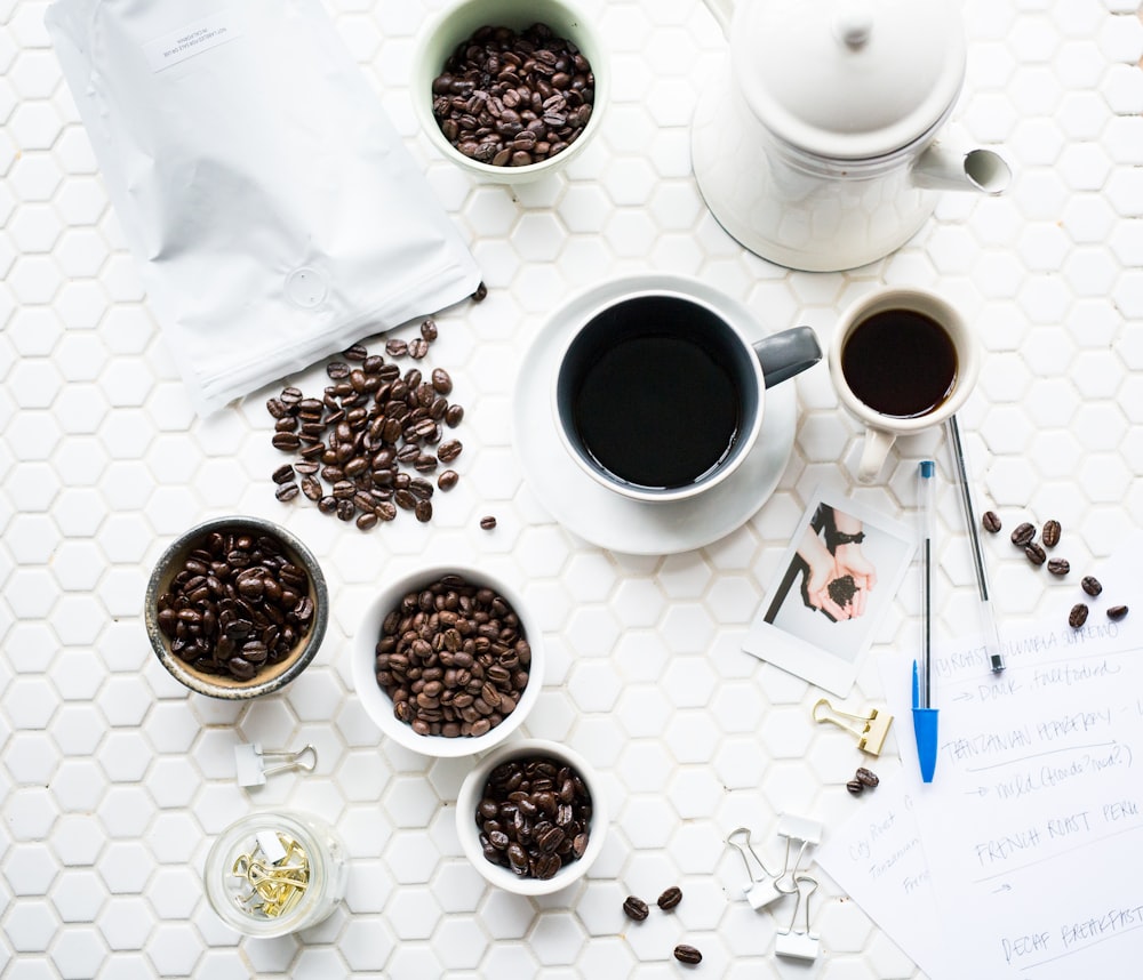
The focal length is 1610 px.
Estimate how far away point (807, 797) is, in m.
0.764
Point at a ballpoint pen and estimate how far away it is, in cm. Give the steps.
Pixel: (925, 667)
Edges: (925, 781), (927, 459)
Apparent span = sqrt((927 - 925)^2 + (781 - 459)^2) = 322 px
Actual span: about 15.1 cm
Distance from the camera = focal length * actual span / apparent span = 1610 * 15.1 / 322 = 75.5 cm
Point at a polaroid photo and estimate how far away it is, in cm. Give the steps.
Pixel: (832, 593)
Edges: (793, 673), (871, 511)
Apparent span = sqrt((871 - 793)^2 + (673 - 511)^2) = 180 px
Actual span: about 8.5 cm
Distance from the camera = focal length * actual span / apparent span = 1610 * 8.5 / 180 = 76.0 cm
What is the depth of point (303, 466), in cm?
76.6
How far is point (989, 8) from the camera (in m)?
0.772
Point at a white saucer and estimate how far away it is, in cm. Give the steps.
Pixel: (620, 509)
Edges: (519, 375), (754, 512)
Apparent span = sqrt((754 - 519)^2 + (512 - 375)^2) = 272 px
Actual span: about 12.5 cm
Distance from the camera = focal length * actual span / apparent span = 1610 * 12.5 / 272 = 74.0 cm
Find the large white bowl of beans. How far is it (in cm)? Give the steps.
Pixel: (448, 661)
Edges: (434, 755), (462, 568)
Apparent span = sqrt((462 - 434)^2 + (755 - 568)^2) = 189 px
Actual span: about 8.5 cm
Distance from the camera = focal length * actual span / apparent span = 1610 * 8.5 / 189 = 72.4 cm
